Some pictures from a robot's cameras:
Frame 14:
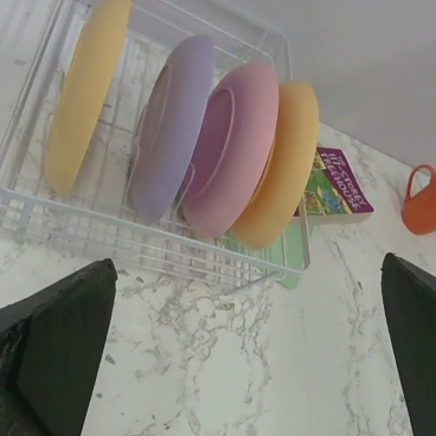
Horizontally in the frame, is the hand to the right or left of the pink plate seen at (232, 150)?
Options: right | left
right
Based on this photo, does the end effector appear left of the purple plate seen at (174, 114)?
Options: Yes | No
No
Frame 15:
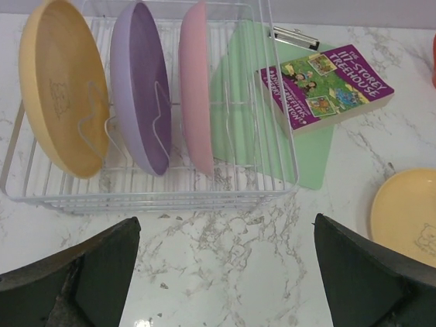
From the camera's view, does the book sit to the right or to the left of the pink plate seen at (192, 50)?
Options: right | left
right
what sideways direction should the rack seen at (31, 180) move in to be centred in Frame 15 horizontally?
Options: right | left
right
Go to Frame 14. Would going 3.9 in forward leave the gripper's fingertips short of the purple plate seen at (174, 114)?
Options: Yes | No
Yes
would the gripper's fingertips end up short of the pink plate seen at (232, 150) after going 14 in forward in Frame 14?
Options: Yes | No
No
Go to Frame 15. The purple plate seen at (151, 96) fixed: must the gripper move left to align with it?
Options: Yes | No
Yes
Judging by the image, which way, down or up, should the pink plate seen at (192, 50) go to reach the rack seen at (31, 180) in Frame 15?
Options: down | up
down
